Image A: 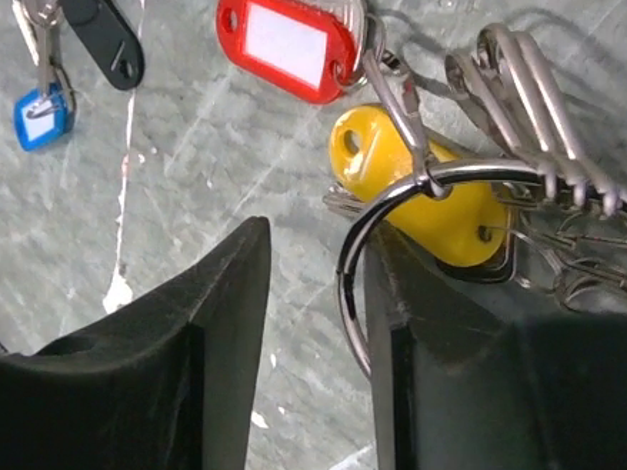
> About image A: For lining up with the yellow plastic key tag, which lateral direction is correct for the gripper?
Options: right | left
right
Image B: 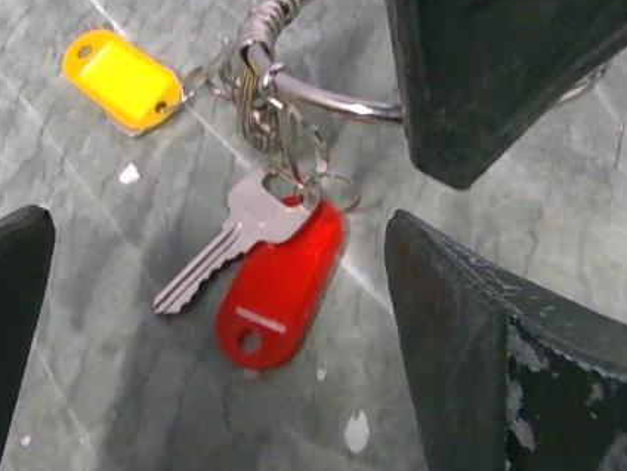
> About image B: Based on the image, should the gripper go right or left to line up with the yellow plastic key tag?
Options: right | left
left
